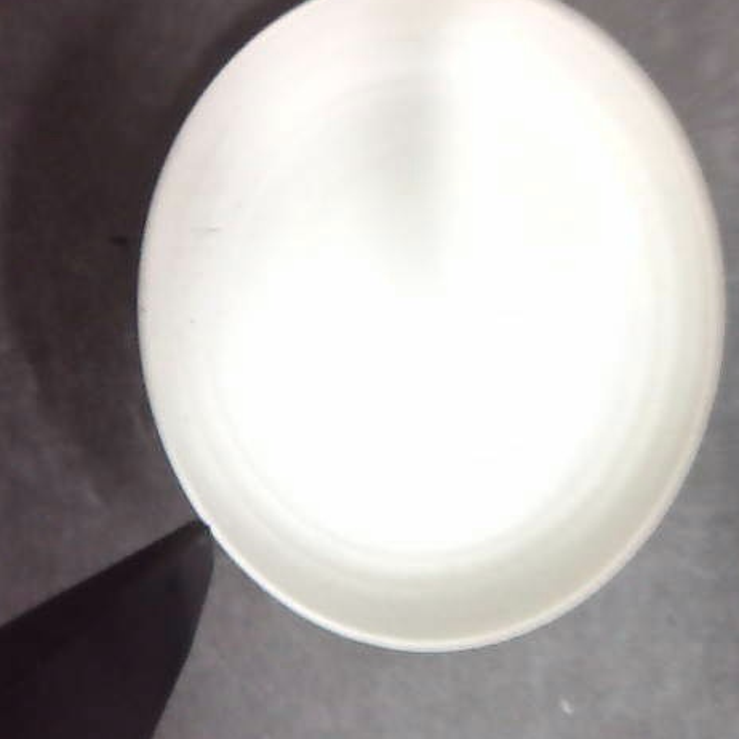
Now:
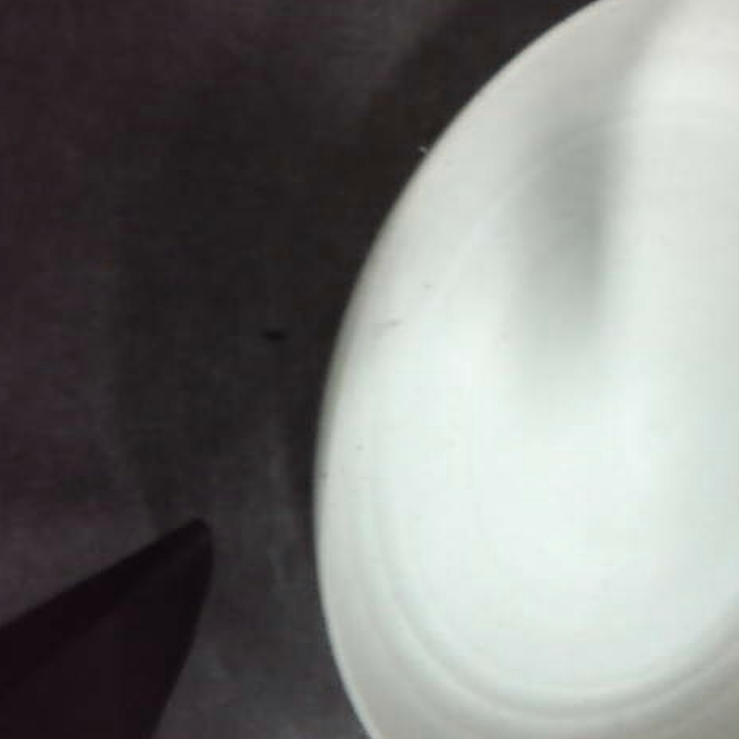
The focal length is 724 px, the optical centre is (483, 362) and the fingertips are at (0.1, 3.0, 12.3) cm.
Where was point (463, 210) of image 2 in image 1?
[262, 146]
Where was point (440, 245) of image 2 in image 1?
[244, 173]
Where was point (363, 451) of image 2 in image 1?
[196, 325]
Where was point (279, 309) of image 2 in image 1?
[123, 221]
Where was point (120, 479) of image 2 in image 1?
[7, 341]
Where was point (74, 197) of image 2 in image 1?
out of view
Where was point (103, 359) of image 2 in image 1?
out of view
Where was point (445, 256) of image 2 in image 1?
[253, 183]
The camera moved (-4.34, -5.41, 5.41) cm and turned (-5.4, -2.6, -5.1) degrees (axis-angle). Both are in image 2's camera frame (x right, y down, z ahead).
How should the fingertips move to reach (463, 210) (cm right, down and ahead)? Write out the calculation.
Match in image 1: (262, 146)
Lens distortion: small
Without the rotation = (262, 146) rotated by (5.4, 2.6, 5.1) degrees = (314, 55)
Shift in y = 55 - 210 = -155 px
Pixels from centre = 55 - 362 = -307 px
Depth = (focal length * move down - pixels from centre * move ahead) / shift = (724 * (-5.41) - (-307) * 5.41) / (-155) = (-3916.84 - (-1660.87)) / (-155) = -2255.97 / (-155) = 14.6 cm
Right of the camera = (x - centre x) * depth / focal length = (463 - 483) * 14.6 / 724 = -0.4 cm
Down from the camera = (y - centre y) * depth / focal length = (210 - 362) * 14.6 / 724 = -3.1 cm
Offset = (right, down, depth) - fingertips = (-0.4, -3.1, 14.6) - (0.1, 3.0, 12.3) = (-0.5, -6.1, 2.3) cm
Is that point where the fingertips would close? no
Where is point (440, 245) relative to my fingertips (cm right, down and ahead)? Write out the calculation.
Match in image 1: (244, 173)
Lens distortion: small
Without the rotation = (244, 173) rotated by (5.4, 2.6, 5.1) degrees = (294, 82)
Shift in y = 82 - 245 = -163 px
Pixels from centre = 82 - 362 = -280 px
Depth = (focal length * move down - pixels from centre * move ahead) / shift = (724 * (-5.41) - (-280) * 5.41) / (-163) = (-3916.84 - (-1514.8)) / (-163) = -2402.04 / (-163) = 14.7 cm
Right of the camera = (x - centre x) * depth / focal length = (440 - 483) * 14.7 / 724 = -0.9 cm
Down from the camera = (y - centre y) * depth / focal length = (245 - 362) * 14.7 / 724 = -2.4 cm
Offset = (right, down, depth) - fingertips = (-0.9, -2.4, 14.7) - (0.1, 3.0, 12.3) = (-1.0, -5.4, 2.4) cm
Is that point where the fingertips would close? no
